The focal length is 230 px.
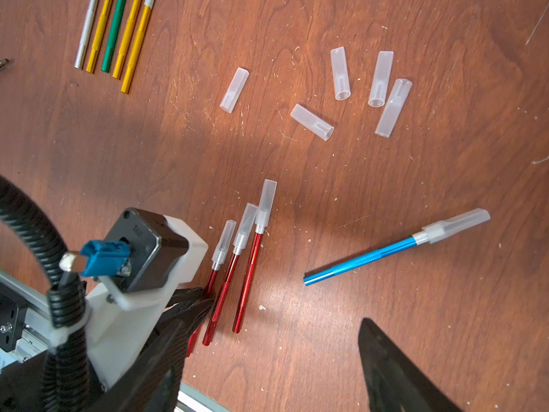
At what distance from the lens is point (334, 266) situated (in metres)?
0.20

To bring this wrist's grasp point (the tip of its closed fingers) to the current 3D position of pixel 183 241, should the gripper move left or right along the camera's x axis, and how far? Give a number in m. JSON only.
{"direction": "left", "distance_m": 0.056}

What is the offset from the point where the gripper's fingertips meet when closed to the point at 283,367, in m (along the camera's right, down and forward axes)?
(0.008, 0.092, 0.122)

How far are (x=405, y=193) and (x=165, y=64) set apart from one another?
0.27 m

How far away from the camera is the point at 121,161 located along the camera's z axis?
0.27 metres

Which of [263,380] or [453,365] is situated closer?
[453,365]

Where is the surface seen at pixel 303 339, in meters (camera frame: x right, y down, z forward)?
(0.027, 0.113, 0.213)

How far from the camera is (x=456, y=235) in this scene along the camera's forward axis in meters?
0.18

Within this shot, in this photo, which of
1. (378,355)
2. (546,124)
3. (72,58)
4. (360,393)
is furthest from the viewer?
(72,58)

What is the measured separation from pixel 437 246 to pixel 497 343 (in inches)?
2.94

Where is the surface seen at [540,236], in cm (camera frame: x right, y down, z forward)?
(18.8, 2.0, 16.5)

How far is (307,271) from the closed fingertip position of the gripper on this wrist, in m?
0.12

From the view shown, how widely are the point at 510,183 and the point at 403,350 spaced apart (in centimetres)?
14.4

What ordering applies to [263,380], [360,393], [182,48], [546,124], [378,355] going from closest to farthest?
[378,355], [546,124], [360,393], [263,380], [182,48]

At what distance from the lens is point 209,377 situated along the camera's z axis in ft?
0.79

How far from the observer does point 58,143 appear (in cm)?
30.3

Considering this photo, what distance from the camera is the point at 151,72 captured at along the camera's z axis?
259mm

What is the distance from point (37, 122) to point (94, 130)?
11.1 centimetres

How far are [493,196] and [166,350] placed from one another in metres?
0.23

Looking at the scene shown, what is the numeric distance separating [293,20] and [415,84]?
0.12 metres

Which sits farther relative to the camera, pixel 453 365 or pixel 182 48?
pixel 182 48

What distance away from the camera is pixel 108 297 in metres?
0.13

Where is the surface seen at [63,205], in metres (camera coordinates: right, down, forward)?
(-0.277, -0.001, 0.301)

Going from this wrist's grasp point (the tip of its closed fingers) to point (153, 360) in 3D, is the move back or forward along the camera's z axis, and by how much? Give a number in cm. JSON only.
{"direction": "back", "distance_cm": 2.9}

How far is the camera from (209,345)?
24.0 cm

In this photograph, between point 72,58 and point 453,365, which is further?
point 72,58

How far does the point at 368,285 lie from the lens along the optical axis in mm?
197
